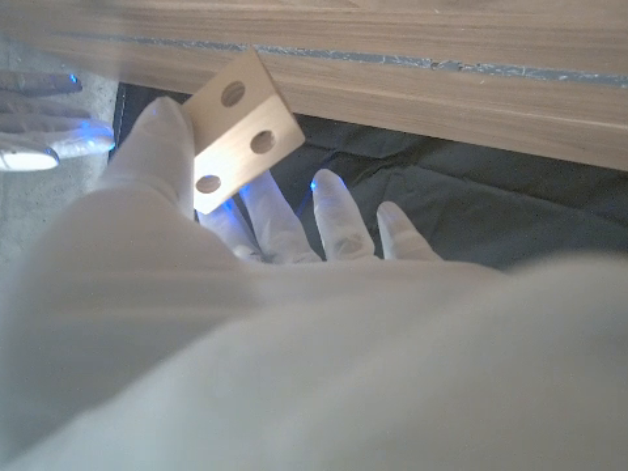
Camera distance of the spot at (411, 194)? Answer in a sentence. The depth is 55.0 centimetres.
Which of these is closer to the viewer: the spot at (429, 202) or the spot at (291, 41)? Tell me briefly. The spot at (291, 41), I think.
Let me check the distance from the spot at (349, 182) to the spot at (429, 202). Answer in a sentence. They're about 15.0 centimetres apart.
How far off is the spot at (589, 72) from whoever took this picture? Tell me briefly. About 24.4 centimetres from the camera.
Measure the spot at (589, 72) to the spot at (291, 41), straight line. Tell me briefly. 25.9 centimetres
So how far away from us is the spot at (448, 212) in this picture? Tell me briefly. Depth: 53.3 centimetres.
Looking at this photo, what's the depth of the spot at (349, 182)? Tell me briefly. Around 58.5 centimetres.
How far is the spot at (428, 93) from me, looking through this camera? Tell me briefly. Around 35.3 centimetres.
